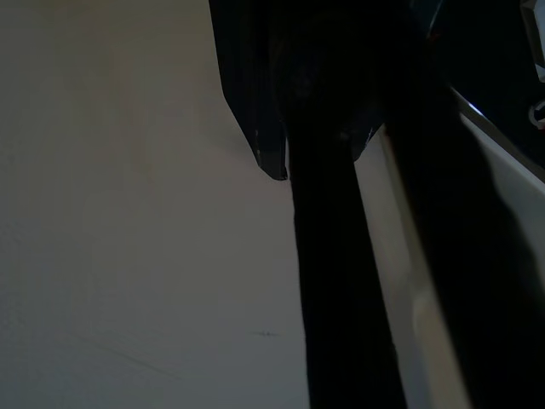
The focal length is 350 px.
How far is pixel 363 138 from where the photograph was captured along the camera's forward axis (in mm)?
79

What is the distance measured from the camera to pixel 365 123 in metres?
0.076
